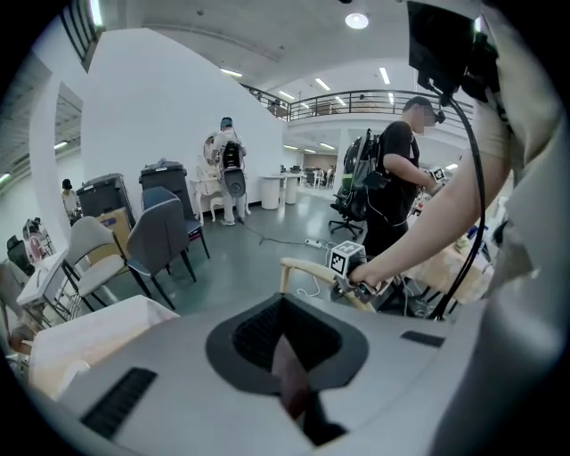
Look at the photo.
- the backrest at 157,235 → the spot at pixel 354,210 length (centimetres): 215
- closer: the spot at pixel 321,211 or the backrest at 157,235: backrest at 157,235
- distance from camera to the spot at pixel 354,210 (centimetres): 181
- camera-to-spot at pixel 289,241 distance (centimetres): 186
- the spot at pixel 200,279 depth estimate (centimetres): 112
- range to the spot at pixel 357,117 (centimetres): 277
